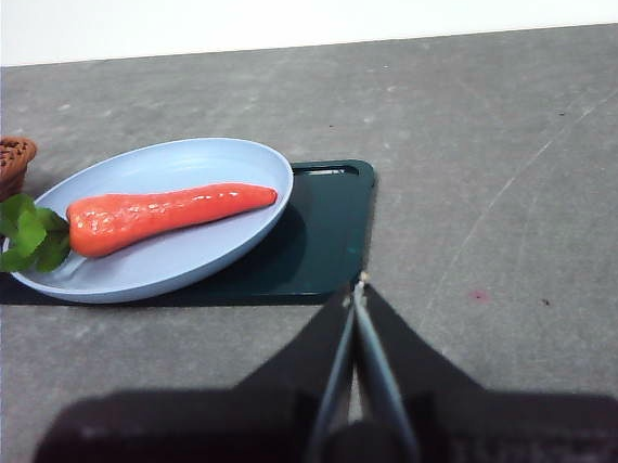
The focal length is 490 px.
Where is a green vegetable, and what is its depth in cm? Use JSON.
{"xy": [37, 234], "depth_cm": 28.1}
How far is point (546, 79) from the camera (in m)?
0.544
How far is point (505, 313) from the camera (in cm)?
27.4
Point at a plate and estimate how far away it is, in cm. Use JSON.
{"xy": [169, 261], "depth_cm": 33.0}
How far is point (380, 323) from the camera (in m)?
0.103
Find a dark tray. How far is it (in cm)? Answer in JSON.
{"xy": [311, 254], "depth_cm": 32.7}
